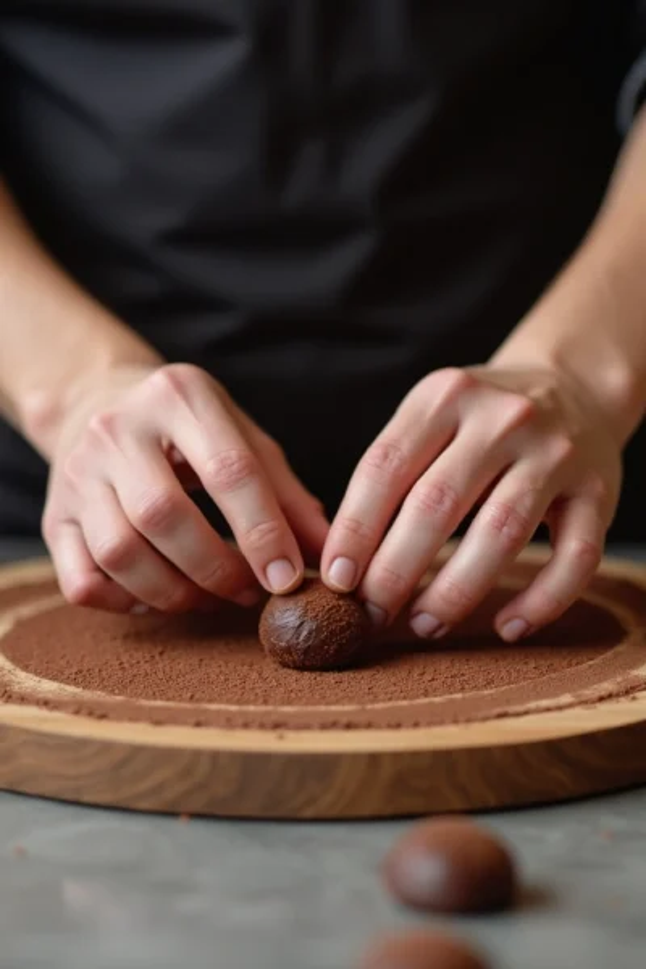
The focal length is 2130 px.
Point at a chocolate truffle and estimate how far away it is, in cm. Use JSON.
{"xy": [451, 868], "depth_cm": 51.0}
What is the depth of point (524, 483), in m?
0.66
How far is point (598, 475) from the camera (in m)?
0.68
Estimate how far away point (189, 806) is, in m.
0.57
